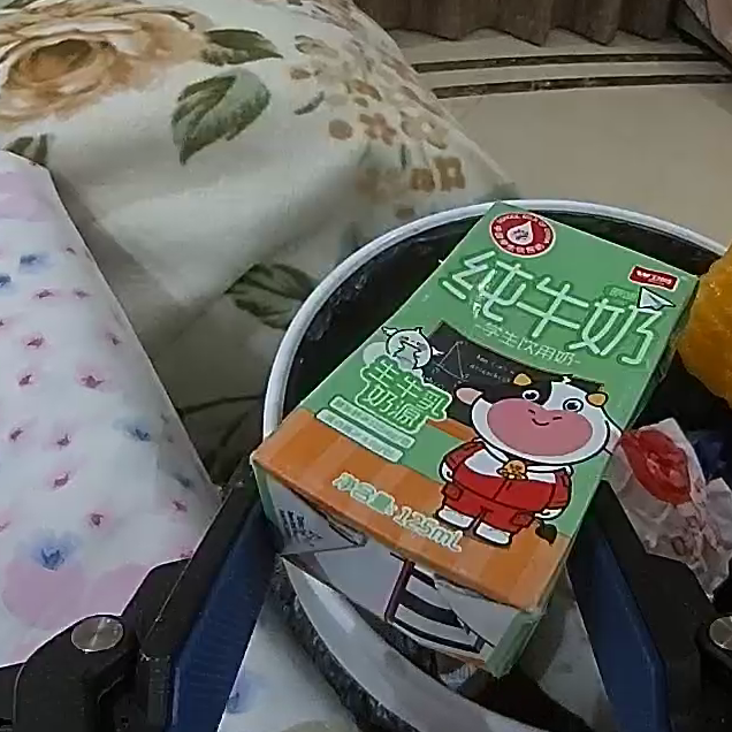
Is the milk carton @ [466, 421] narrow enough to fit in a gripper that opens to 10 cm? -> yes
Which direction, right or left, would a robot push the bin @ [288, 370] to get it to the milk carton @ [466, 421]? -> right
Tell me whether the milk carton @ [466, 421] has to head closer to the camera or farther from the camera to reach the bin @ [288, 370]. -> farther
